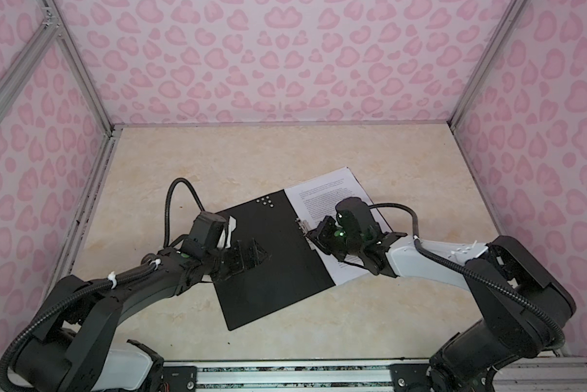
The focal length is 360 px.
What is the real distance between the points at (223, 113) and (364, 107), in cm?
48.1
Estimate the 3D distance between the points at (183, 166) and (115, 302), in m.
0.691
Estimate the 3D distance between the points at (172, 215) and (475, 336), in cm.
55.6
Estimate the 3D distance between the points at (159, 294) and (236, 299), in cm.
31.8
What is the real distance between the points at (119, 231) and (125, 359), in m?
0.466
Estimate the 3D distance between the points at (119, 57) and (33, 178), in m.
0.414
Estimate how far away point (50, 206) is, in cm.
96.5
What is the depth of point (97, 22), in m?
0.983
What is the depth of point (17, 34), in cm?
83.9
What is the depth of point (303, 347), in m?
0.805
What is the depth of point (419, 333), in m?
0.820
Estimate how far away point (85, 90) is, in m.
1.122
